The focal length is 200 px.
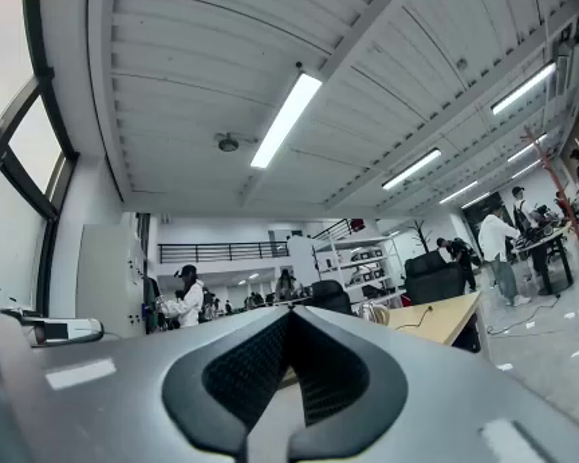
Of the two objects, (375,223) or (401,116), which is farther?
(375,223)

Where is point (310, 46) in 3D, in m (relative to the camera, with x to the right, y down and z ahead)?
(0.140, -1.298, 1.099)

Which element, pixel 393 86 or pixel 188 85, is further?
pixel 393 86

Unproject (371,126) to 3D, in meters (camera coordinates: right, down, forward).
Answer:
(0.921, -1.158, 1.989)

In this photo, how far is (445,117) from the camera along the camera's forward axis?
70.40 inches

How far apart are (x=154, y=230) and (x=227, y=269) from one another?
2.71m

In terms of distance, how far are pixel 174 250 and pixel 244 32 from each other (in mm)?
6591

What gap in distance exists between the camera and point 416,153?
260.8 cm

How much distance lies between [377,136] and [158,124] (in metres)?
2.32

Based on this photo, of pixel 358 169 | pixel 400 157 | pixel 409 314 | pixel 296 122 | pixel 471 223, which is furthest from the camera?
pixel 471 223

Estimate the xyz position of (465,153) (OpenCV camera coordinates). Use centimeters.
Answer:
(314.0, -132.8, 274.9)

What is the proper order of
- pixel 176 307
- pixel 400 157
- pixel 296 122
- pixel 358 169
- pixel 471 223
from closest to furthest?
pixel 296 122 < pixel 176 307 < pixel 400 157 < pixel 358 169 < pixel 471 223

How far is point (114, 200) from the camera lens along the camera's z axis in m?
1.96

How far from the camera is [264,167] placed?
1.86 metres

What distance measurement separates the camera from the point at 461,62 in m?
1.19

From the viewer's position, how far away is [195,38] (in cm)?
90.6

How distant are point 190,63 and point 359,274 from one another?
330.1 centimetres

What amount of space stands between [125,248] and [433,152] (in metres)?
3.32

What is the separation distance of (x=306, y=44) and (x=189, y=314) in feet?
8.04

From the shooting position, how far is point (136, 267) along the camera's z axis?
4.661 feet

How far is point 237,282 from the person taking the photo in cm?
683.4

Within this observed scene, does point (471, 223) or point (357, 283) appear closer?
point (357, 283)

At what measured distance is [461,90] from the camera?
4.976ft
